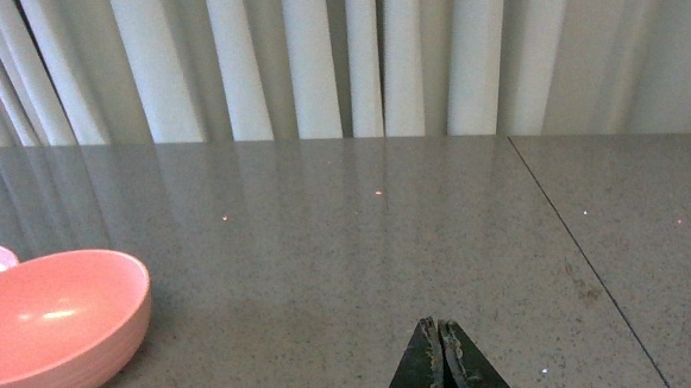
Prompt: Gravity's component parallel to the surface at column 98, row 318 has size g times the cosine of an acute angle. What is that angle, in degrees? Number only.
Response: 63

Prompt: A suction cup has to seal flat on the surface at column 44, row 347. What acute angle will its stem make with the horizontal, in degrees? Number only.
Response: 76

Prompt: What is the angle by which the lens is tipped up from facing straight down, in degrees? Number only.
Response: 63

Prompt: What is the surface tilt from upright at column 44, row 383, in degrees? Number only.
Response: 12

